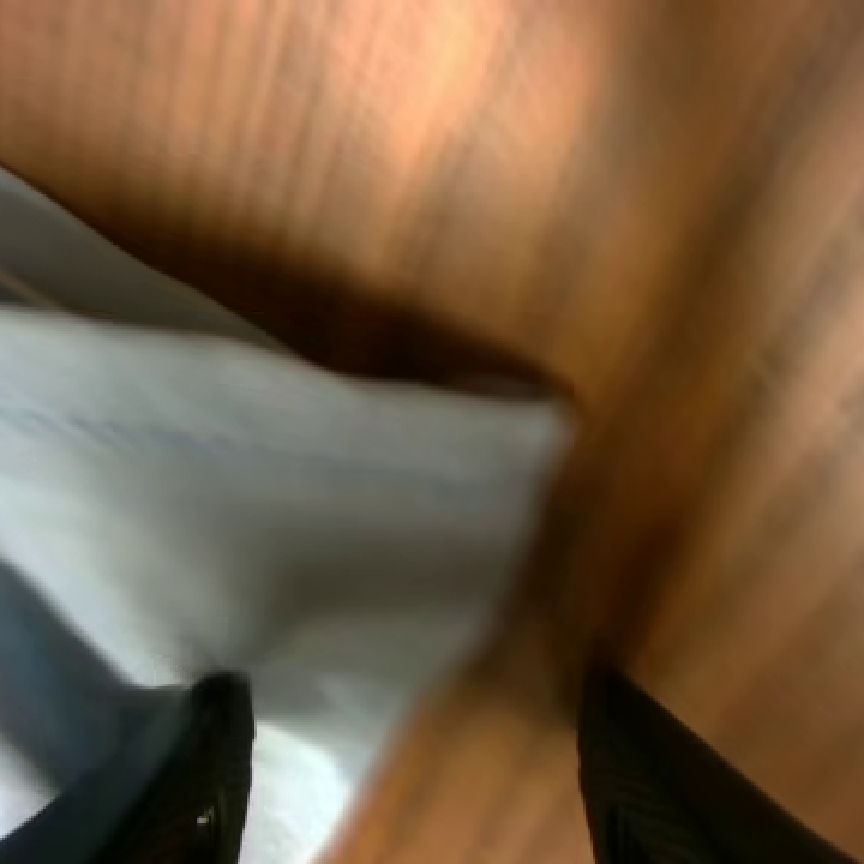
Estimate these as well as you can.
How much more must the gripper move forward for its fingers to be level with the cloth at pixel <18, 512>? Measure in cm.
1.0 centimeters along the approach axis.
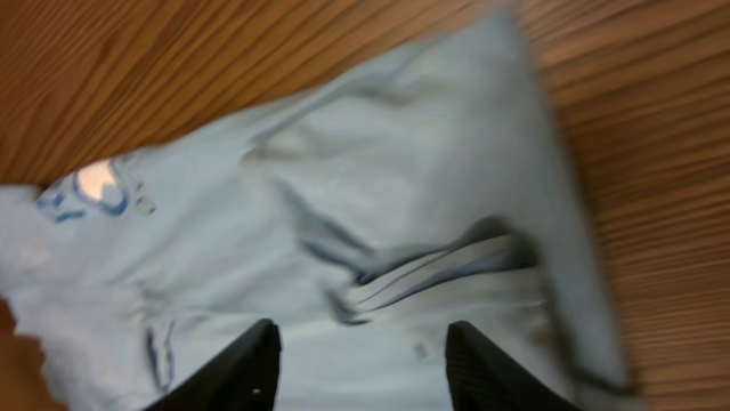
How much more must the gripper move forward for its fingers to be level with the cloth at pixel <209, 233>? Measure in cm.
15.8 centimeters along the approach axis.
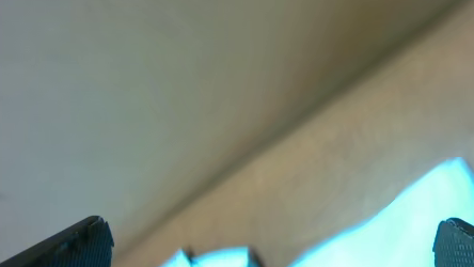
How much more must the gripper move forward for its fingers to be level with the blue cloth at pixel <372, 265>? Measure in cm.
18.2 centimeters along the approach axis.
